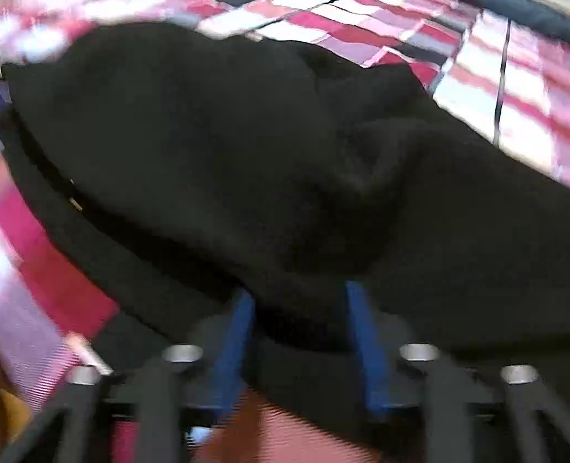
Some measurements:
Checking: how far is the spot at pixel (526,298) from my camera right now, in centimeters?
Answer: Roughly 11.4 cm from the viewpoint.
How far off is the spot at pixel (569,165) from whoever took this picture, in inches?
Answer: It's about 8.8 in away.
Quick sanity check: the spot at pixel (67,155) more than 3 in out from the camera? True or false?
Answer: true
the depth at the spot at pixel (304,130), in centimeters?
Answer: It's about 13.9 cm away.
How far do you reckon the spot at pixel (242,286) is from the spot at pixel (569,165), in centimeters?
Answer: My estimate is 30.1 cm.
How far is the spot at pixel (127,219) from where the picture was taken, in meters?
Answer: About 0.141 m.
